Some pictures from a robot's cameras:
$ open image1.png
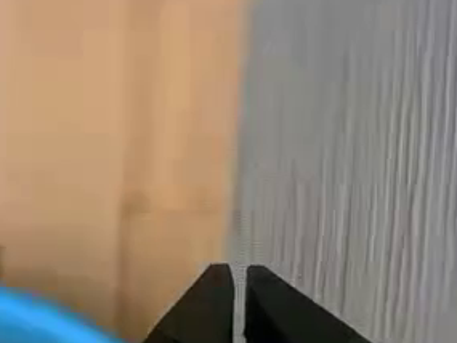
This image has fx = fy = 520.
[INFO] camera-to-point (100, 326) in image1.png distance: 19.8 cm
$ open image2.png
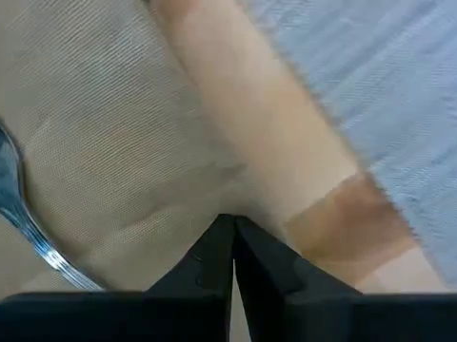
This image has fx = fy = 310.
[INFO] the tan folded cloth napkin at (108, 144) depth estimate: 9.2 cm
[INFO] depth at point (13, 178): 9.2 cm
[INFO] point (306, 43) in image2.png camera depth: 9.1 cm
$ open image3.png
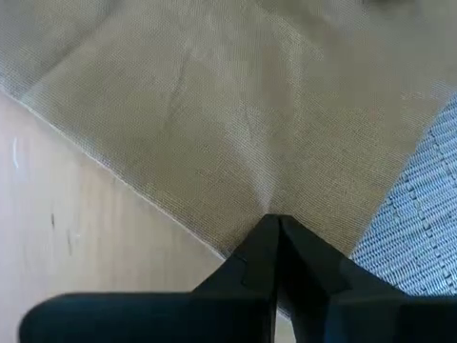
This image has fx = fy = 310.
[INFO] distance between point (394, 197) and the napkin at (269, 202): 4.6 cm
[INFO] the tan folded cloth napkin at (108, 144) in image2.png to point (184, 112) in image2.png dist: 2.5 cm
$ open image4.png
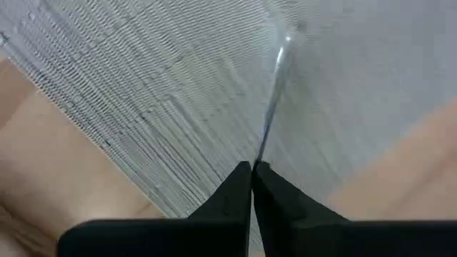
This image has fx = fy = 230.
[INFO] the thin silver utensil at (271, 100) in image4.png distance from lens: 12.0 cm
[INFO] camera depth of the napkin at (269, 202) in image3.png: 10.2 cm
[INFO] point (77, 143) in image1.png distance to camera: 20.5 cm
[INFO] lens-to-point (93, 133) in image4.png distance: 10.4 cm
